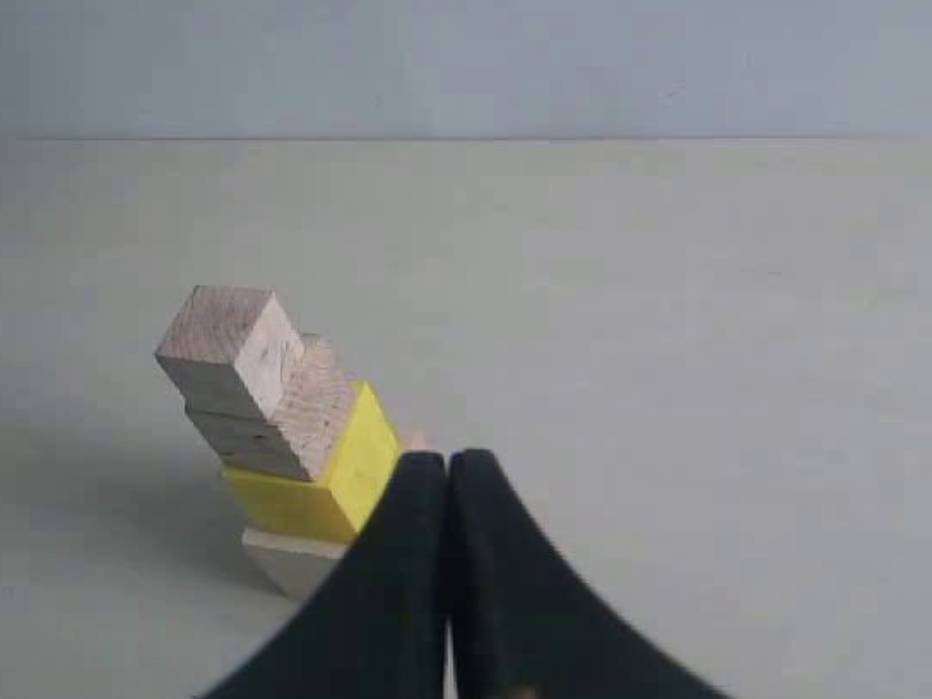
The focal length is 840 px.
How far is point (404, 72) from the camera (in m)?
0.71
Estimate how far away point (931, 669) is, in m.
0.41
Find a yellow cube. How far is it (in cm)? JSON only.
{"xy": [327, 508], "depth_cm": 39.8}
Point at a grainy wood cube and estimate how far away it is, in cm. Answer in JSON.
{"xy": [228, 351], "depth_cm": 32.8}
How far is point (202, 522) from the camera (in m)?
0.55
